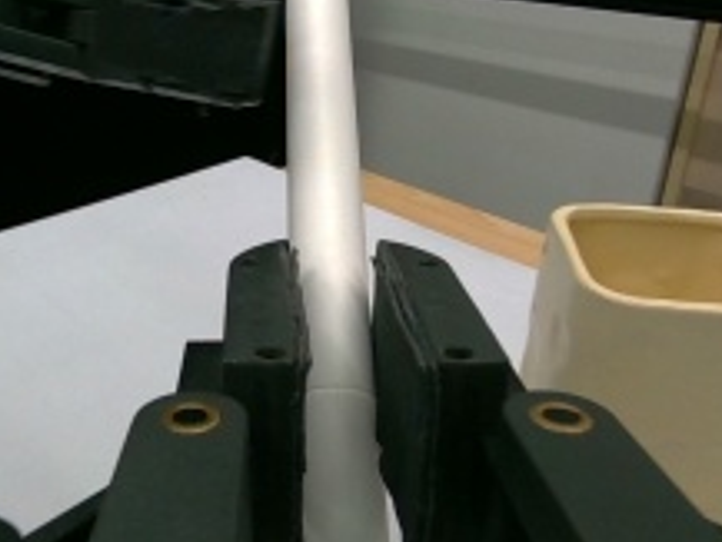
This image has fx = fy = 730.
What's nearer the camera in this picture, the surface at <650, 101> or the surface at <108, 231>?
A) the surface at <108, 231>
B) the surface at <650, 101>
A) the surface at <108, 231>
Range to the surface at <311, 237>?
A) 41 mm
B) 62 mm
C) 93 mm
C) 93 mm
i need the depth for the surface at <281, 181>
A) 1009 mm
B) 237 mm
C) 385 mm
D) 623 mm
D) 623 mm
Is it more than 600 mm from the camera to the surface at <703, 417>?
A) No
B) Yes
A) No
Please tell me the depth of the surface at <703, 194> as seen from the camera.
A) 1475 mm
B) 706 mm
A) 1475 mm
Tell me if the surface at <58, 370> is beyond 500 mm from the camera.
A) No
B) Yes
A) No
